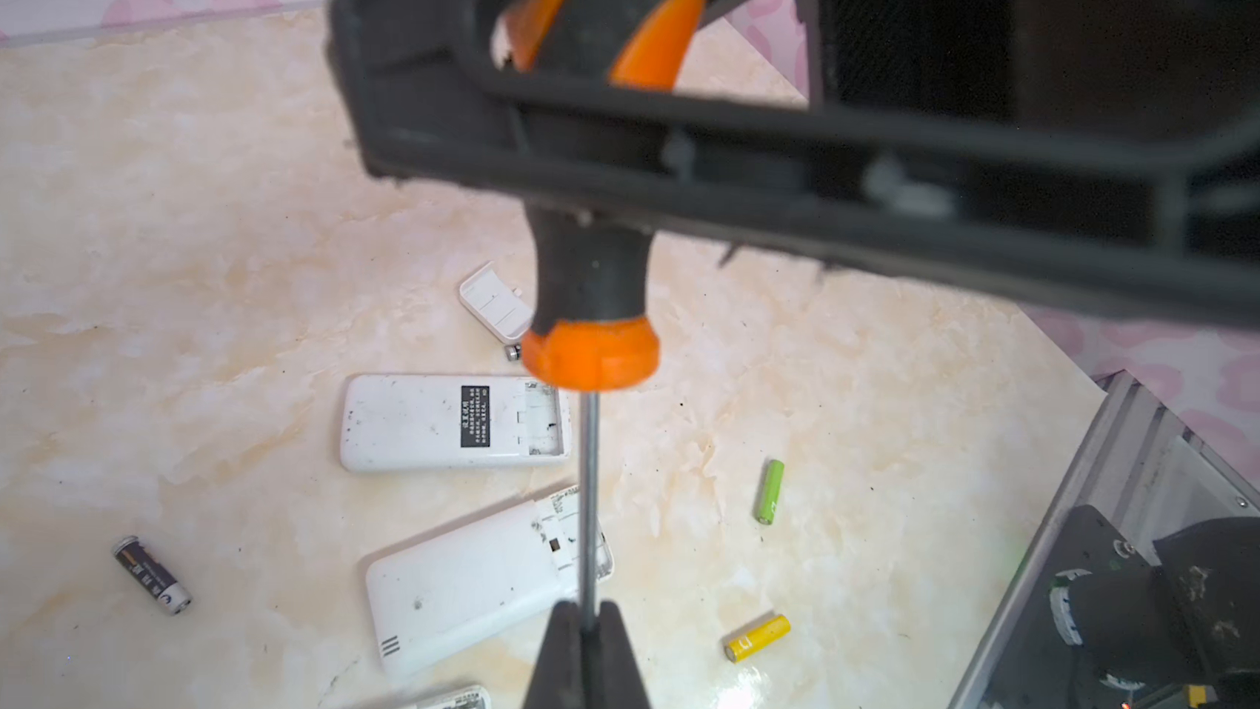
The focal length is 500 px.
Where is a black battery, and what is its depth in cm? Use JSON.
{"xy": [149, 573], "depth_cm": 23.4}
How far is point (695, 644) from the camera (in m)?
0.290
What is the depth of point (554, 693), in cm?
7.0
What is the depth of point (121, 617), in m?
0.231
